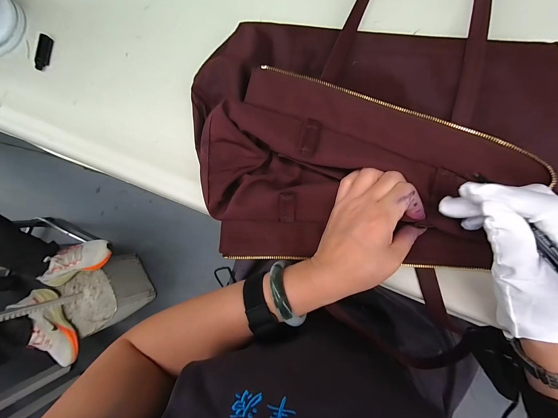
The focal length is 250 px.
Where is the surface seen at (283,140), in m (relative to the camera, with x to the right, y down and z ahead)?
(0.005, -0.063, 0.226)

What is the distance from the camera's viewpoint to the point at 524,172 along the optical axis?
0.20 meters

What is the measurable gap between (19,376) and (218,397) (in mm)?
1030

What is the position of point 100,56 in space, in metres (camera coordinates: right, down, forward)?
(-0.242, -0.207, 0.335)

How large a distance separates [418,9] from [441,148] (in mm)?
184

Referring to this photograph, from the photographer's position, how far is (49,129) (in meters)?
0.34

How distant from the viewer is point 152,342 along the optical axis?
0.803 ft

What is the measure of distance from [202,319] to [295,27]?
1.064ft

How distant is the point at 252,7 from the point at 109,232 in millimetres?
1148

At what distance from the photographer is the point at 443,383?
387mm

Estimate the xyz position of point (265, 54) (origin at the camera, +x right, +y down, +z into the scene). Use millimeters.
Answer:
(-14, -168, 267)

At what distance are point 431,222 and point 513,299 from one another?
0.08 metres

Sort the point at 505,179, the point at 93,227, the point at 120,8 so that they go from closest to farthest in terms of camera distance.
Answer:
1. the point at 505,179
2. the point at 120,8
3. the point at 93,227

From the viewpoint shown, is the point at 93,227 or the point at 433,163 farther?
the point at 93,227

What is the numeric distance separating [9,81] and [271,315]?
19.17 inches

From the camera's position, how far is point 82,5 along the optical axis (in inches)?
13.45

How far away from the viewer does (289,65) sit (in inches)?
10.54

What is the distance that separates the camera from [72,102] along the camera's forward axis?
1.101ft

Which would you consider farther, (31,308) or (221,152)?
(31,308)

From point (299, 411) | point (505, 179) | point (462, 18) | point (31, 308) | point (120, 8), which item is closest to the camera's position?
point (299, 411)

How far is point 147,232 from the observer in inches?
44.25

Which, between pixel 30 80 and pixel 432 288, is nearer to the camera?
pixel 432 288

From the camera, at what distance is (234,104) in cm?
22.7
